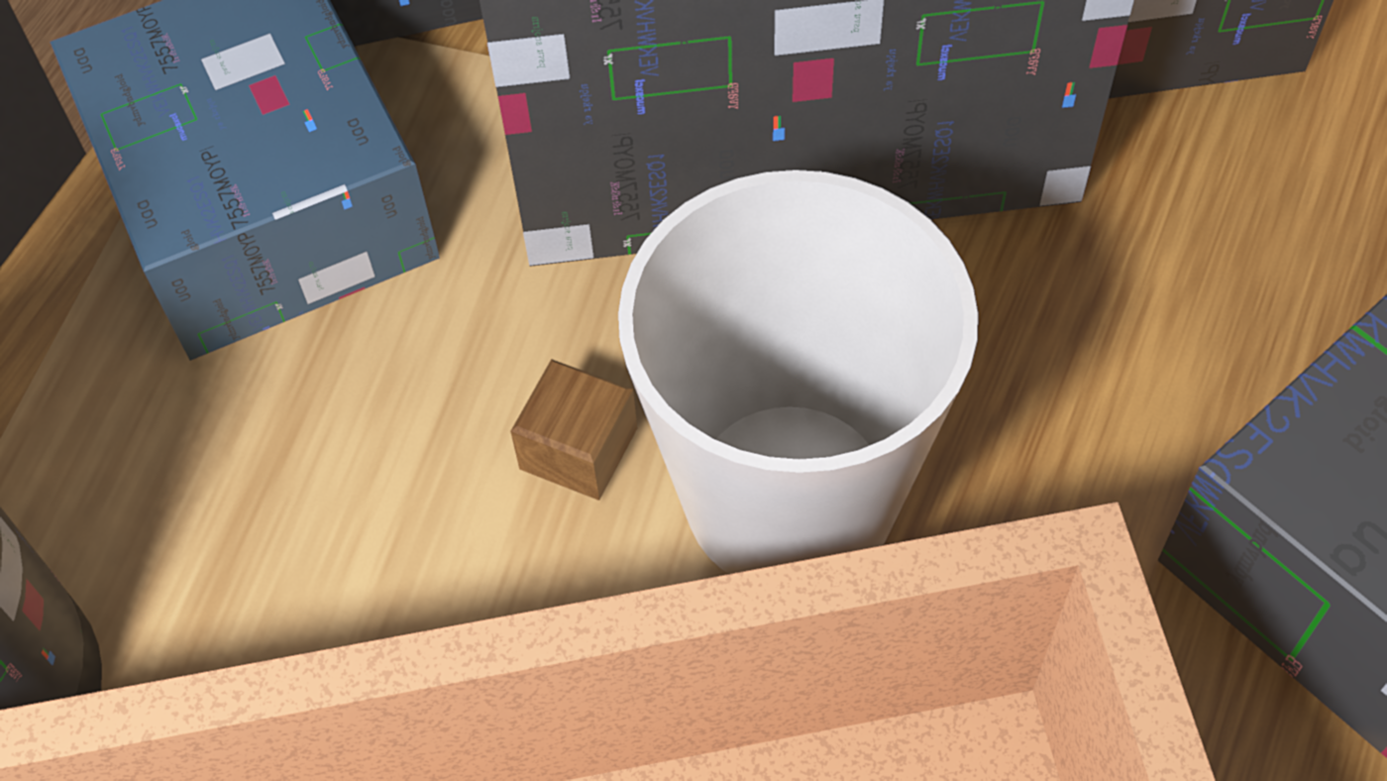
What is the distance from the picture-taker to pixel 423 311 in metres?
0.50

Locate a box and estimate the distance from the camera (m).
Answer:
(247, 161), 0.476 m

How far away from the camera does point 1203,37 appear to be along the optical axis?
52.0 centimetres

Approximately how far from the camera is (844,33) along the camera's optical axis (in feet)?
1.45

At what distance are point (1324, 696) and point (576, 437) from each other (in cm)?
19.4

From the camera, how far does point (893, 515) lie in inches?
17.15

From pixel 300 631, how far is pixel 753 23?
18.9 cm

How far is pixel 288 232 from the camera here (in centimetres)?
47.4

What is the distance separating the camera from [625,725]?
0.41 meters

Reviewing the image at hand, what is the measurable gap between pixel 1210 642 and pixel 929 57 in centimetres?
16.2

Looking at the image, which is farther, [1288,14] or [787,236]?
[1288,14]

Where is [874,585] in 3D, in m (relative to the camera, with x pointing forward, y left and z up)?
(0.379, -0.038, -0.041)

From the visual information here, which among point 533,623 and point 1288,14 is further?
point 1288,14

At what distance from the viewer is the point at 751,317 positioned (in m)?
0.45

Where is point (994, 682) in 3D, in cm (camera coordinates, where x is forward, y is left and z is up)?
(43.2, -7.2, -7.0)

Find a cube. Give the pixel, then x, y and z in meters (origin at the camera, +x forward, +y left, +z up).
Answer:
(575,429), at (0.457, 0.030, -0.010)

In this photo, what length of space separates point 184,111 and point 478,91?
9.4cm

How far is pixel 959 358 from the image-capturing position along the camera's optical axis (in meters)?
0.39

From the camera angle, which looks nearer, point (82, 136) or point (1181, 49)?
point (1181, 49)
